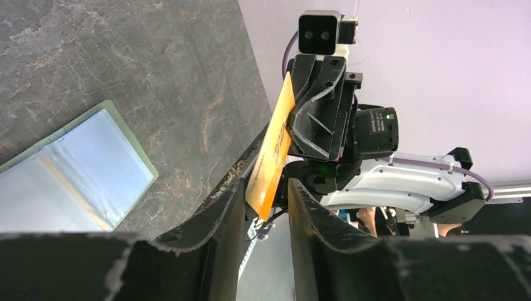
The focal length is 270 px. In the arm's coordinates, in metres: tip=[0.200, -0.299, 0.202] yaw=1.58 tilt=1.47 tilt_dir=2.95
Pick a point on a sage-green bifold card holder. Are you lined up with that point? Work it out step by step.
Sage-green bifold card holder: at (78, 179)
Spot straight below the gripper: (256, 186)
Offset right in the picture ≈ 0.002 m
Offset up in the picture ≈ 0.034 m
Picture right, in the arm's axes = (cos(yaw), sin(yaw)) = (cos(1.58), sin(1.58)) = (-0.009, 1.000)
Picture up, in the arm's axes = (-sin(yaw), cos(yaw)) = (-1.000, -0.009)
Move = offset right * picture right + offset up * picture up = 0.002 * (-0.009, 1.000) + 0.034 * (-1.000, -0.009) = (-0.034, 0.002) m
New position = tip + move = (0.200, -0.299) + (-0.034, 0.002) = (0.166, -0.297) m
Length of the move = sqrt((-0.034)^2 + 0.002^2) = 0.034 m
Lined up (within 0.02 m)? 0.034 >= 0.02, so no
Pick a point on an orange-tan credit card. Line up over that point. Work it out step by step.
Orange-tan credit card: at (268, 168)
Spot straight below the gripper: (256, 186)
Offset right in the picture ≈ 0.008 m
Offset up in the picture ≈ 0.013 m
Picture right, in the arm's axes = (cos(yaw), sin(yaw)) = (cos(1.58), sin(1.58)) = (-0.009, 1.000)
Picture up, in the arm's axes = (-sin(yaw), cos(yaw)) = (-1.000, -0.009)
Move = offset right * picture right + offset up * picture up = 0.008 * (-0.009, 1.000) + 0.013 * (-1.000, -0.009) = (-0.013, 0.008) m
New position = tip + move = (0.200, -0.299) + (-0.013, 0.008) = (0.187, -0.291) m
Length of the move = sqrt((-0.013)^2 + 0.008^2) = 0.015 m
Lined up before the move (within 0.02 m)? 0.015 < 0.02, so yes
